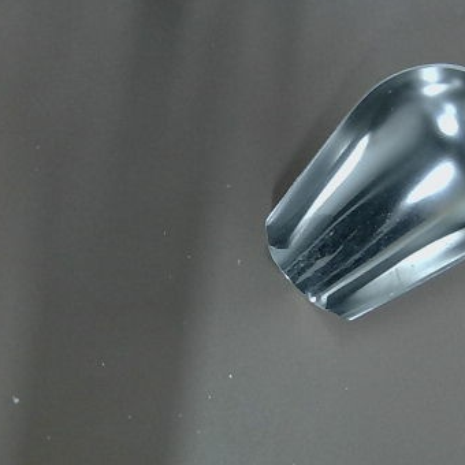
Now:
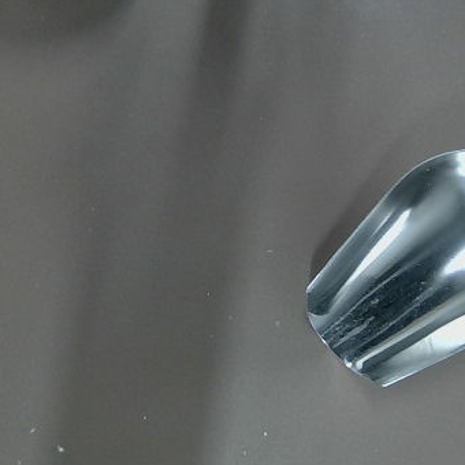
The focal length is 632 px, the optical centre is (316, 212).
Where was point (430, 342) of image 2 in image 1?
[396, 273]
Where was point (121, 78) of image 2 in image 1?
[60, 5]
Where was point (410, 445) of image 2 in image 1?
[381, 381]
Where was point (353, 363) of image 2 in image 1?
[317, 298]
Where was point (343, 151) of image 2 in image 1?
[302, 77]
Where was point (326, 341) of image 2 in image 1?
[289, 276]
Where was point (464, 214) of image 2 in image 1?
[429, 136]
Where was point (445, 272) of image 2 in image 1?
[410, 200]
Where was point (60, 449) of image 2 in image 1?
[16, 400]
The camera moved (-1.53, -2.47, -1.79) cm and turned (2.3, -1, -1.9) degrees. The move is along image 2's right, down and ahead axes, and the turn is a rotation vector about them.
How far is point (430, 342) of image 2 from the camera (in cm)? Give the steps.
Match in image 1: (396, 273)
Lens distortion: small
Corrected for the turn = (396, 273) rotated by (-2.3, 1, 1.9) degrees = (405, 302)
Parallax in y = 302 − 342 = -40 px
Pixels from centre = 302 − 212 = 90 px
Depth = (focal length × move down − pixels from centre × move ahead) ÷ parallax = (632 × (-2.47) − 90 × (-1.79)) ÷ (-40) = (-1561.04 − (-161.1)) ÷ (-40) = -1399.94 ÷ (-40) = 35.0 cm
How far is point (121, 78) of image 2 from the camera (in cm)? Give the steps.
Match in image 1: (60, 5)
Lens distortion: small
Corrected for the turn = (60, 5) rotated by (-2.3, 1, 1.9) degrees = (82, 26)
Parallax in y = 26 − 78 = -52 px
Pixels from centre = 26 − 212 = -186 px
Depth = (focal length × move down − pixels from centre × move ahead) ÷ parallax = (632 × (-2.47) − (-186) × (-1.79)) ÷ (-52) = (-1561.04 − 332.94) ÷ (-52) = -1893.98 ÷ (-52) = 36.4 cm
